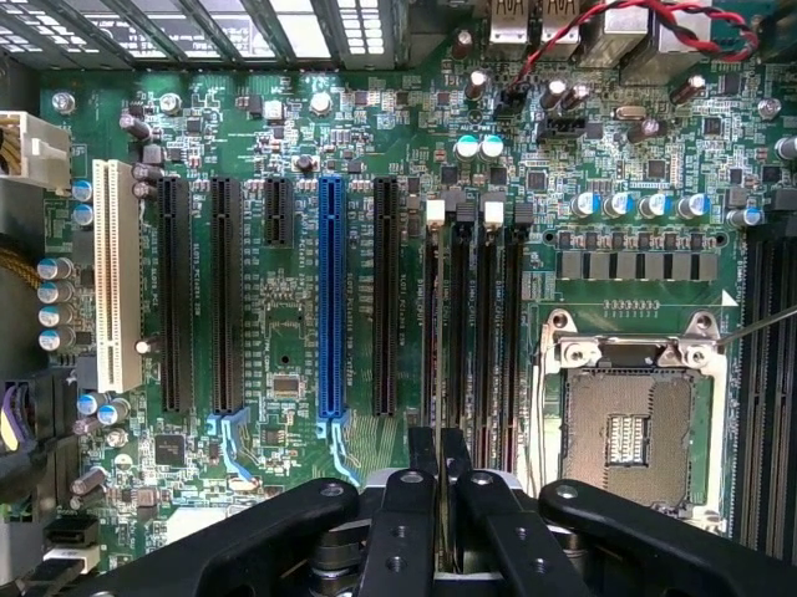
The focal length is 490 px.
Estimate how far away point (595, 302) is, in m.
0.190
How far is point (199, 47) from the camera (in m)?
0.177
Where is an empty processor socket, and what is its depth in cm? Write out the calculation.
Pixel: (628, 429)
Edges: (564, 435), (687, 438)
Size in the image = √((687 − 564)² + (438 − 435)²) = 123 px
True size ≈ 4.9 cm
Depth = focal length × true size / size in the image = 490 × 4.9 / 123 = 19.5 cm
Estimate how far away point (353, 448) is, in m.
0.196
